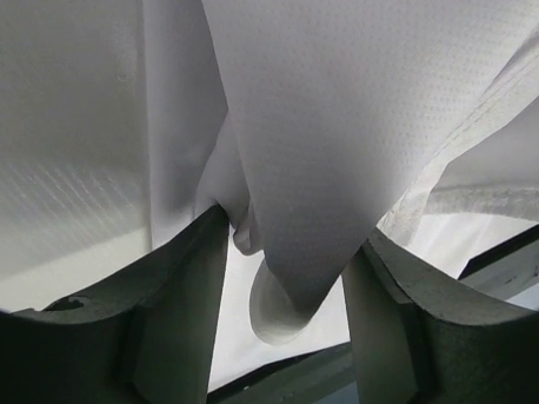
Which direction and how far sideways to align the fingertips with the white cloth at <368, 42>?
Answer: right: 0.7 in
